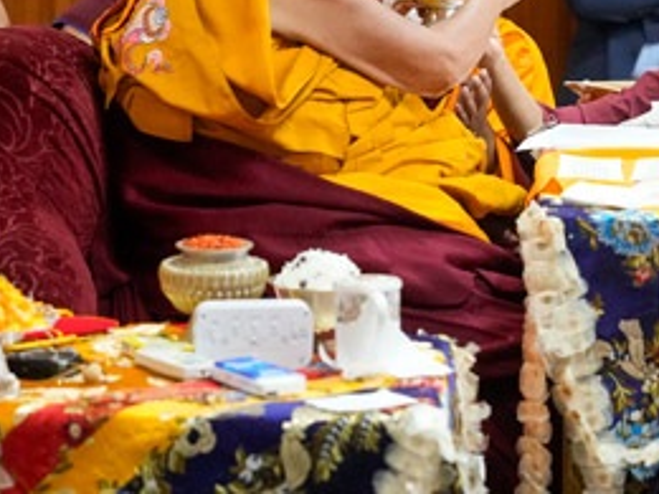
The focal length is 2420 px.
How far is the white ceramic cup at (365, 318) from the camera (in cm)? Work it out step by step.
Endpoints: (369, 274), (369, 375)
Actual size ≈ 13.5 cm
Apparent size = 375 - 274 = 101 px
Distance = focal length · actual size / apparent size = 2420 · 13.5 / 101 = 323.5 cm
